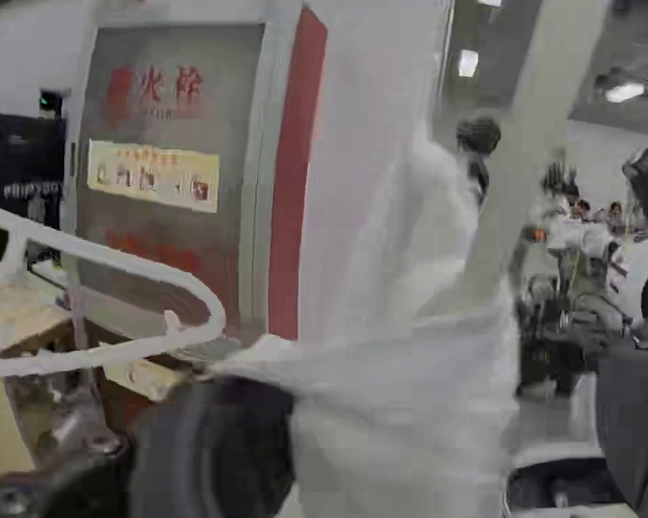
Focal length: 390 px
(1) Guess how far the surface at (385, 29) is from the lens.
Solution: About 0.893 meters
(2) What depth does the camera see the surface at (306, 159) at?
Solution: About 1.023 meters
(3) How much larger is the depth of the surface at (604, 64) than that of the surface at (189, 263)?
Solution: About 3.455 meters
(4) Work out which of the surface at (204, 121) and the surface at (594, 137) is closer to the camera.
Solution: The surface at (204, 121)
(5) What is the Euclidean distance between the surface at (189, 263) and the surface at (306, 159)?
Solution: About 0.401 meters
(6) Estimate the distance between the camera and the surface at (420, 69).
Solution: About 0.896 meters
